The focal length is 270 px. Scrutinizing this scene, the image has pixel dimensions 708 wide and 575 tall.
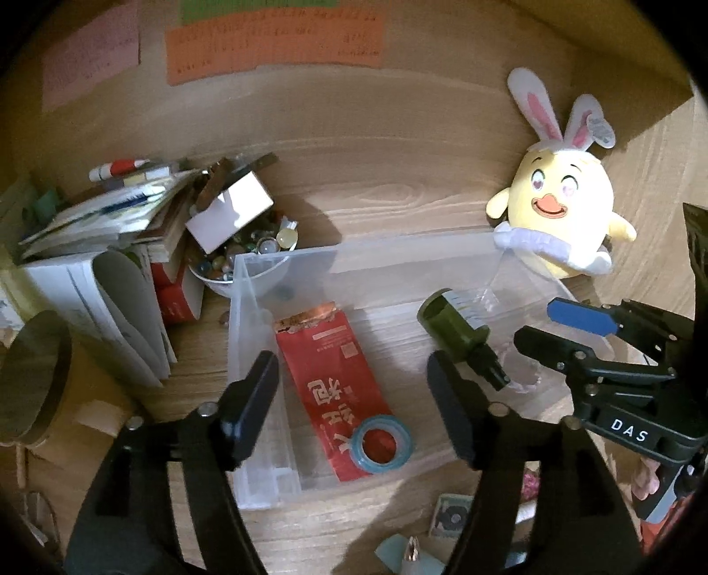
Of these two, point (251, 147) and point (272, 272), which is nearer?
point (272, 272)

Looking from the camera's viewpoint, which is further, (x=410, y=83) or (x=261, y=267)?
(x=410, y=83)

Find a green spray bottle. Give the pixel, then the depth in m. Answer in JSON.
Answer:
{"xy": [460, 332], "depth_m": 0.194}

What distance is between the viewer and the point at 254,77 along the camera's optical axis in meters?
0.184

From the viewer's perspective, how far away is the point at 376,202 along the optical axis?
31.5 centimetres

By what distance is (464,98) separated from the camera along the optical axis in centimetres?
24.4

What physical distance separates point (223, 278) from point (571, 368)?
25.0cm

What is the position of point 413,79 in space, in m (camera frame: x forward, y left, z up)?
(0.221, -0.063, 0.216)

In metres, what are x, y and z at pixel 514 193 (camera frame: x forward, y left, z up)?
(0.305, -0.216, 0.123)

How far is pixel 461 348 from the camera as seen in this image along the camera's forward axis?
19.4cm

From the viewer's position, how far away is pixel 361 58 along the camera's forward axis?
0.641 ft

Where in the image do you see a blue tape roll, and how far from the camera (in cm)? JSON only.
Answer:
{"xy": [382, 445], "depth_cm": 15.4}

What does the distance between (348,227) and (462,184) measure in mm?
166

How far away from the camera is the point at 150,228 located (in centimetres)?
14.6

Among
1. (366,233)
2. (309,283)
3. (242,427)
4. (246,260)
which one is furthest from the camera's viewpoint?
(366,233)

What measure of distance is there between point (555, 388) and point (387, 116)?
1.050ft

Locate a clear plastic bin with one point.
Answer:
[282,260]

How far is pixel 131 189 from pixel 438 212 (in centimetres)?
34.7

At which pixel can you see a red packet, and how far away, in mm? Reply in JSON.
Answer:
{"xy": [336, 380], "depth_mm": 183}

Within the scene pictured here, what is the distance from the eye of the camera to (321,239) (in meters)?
0.326

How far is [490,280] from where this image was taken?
28.0cm
